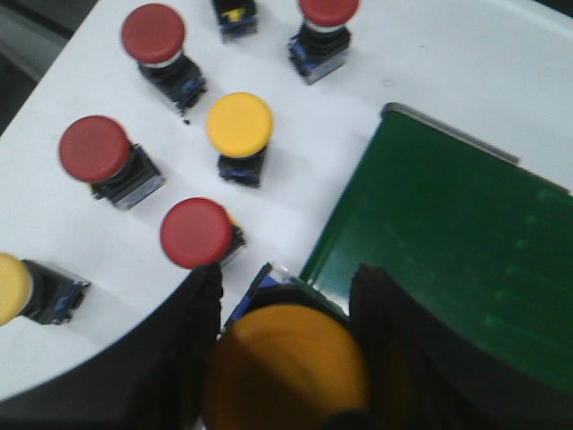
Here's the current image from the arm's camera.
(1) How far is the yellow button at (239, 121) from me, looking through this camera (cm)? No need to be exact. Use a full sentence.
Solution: The yellow button at (239, 121) is at a depth of 25 centimeters.
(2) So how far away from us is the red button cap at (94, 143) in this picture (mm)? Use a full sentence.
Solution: The camera sees the red button cap at (94, 143) at a depth of 244 millimeters.
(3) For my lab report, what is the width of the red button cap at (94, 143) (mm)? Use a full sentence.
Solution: The estimated width of the red button cap at (94, 143) is 37 millimeters.
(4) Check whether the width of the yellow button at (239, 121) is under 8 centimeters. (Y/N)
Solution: Y.
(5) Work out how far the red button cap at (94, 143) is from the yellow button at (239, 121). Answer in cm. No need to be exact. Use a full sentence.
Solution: A string stretched from the red button cap at (94, 143) to the yellow button at (239, 121) would measure 8 centimeters.
